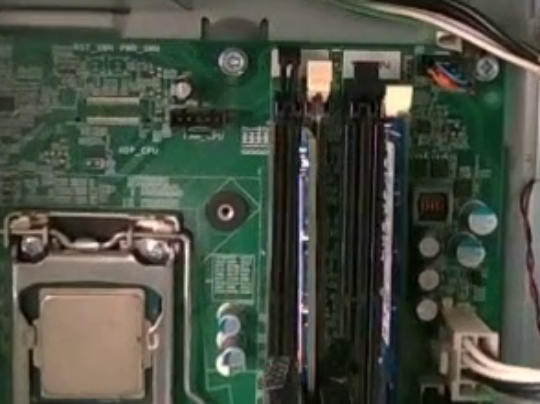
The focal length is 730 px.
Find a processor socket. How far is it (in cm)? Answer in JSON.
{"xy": [90, 346], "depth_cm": 20.7}
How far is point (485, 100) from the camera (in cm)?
21.1
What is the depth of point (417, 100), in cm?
21.0
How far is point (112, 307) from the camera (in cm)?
20.7
